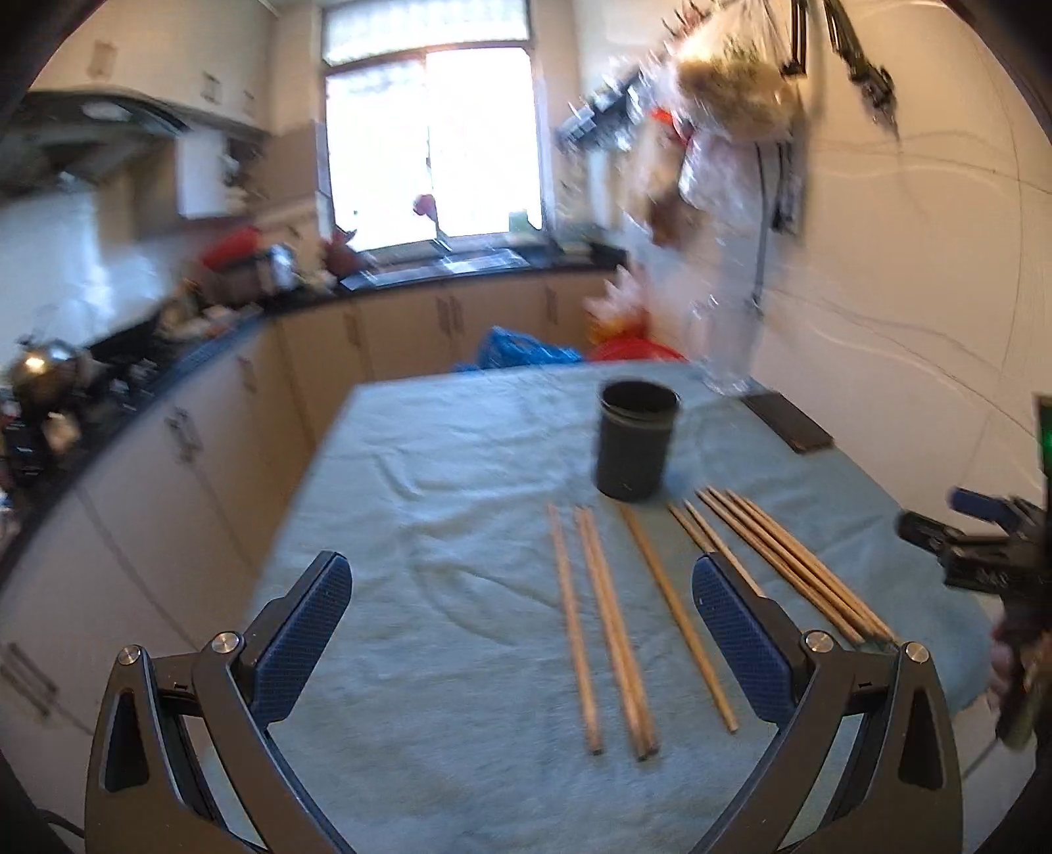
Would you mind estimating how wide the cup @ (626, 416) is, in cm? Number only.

6.7

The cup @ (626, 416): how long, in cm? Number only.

12.5

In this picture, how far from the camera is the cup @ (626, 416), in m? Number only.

0.348

